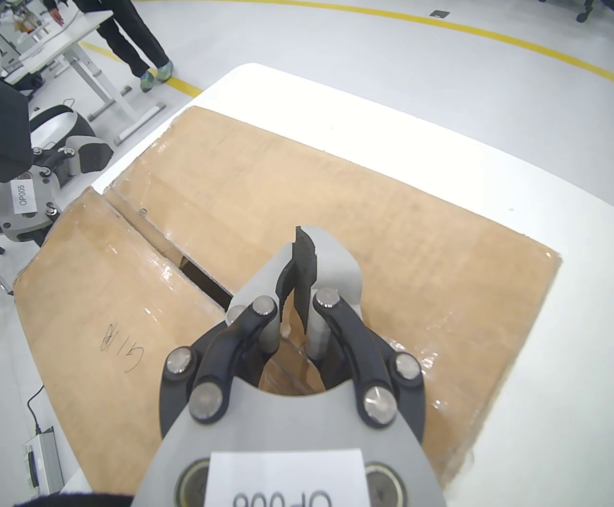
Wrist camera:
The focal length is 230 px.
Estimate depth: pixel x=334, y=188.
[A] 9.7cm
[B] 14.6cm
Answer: B
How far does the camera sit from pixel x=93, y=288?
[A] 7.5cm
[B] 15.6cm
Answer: B
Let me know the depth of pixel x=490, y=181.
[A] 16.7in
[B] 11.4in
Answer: B
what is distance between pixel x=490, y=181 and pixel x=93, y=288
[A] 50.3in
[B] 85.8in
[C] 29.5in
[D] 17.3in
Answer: D
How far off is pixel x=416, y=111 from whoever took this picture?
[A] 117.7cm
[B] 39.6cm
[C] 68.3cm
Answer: A
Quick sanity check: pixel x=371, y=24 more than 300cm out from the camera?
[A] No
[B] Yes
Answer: A
